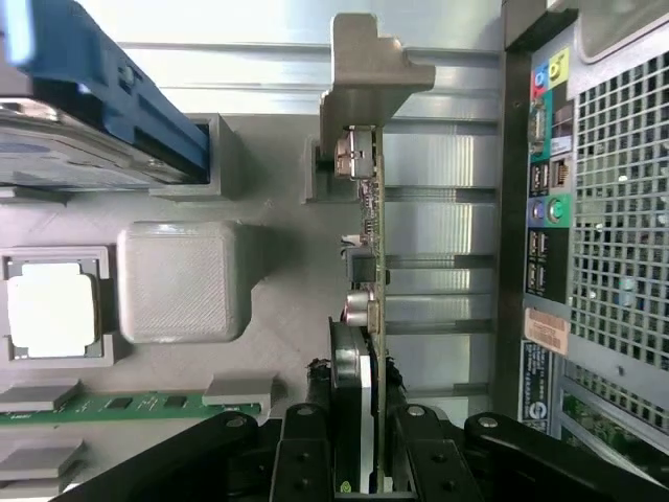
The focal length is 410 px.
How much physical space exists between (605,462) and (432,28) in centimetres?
23.2

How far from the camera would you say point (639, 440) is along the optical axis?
0.166 meters

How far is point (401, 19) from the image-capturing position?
23.6 centimetres

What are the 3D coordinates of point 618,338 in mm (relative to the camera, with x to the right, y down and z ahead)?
(115, 33, 165)

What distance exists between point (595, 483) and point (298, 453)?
0.192 feet

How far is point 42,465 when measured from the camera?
0.214m

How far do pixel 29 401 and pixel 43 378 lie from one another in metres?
0.019

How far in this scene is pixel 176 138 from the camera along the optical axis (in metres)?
0.152

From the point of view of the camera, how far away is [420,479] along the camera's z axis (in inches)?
3.05

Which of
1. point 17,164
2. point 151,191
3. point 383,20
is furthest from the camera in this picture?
point 383,20

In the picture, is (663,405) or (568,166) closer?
(663,405)

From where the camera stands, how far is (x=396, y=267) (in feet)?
0.810

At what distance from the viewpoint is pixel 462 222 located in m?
0.247

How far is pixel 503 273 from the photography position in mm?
234

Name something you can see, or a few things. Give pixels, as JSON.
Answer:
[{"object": "gpu", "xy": [369, 240]}]

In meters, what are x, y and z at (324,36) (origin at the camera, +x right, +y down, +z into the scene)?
(-0.005, -0.126, 0.235)

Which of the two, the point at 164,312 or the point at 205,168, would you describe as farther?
the point at 205,168

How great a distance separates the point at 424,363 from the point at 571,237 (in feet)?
0.360
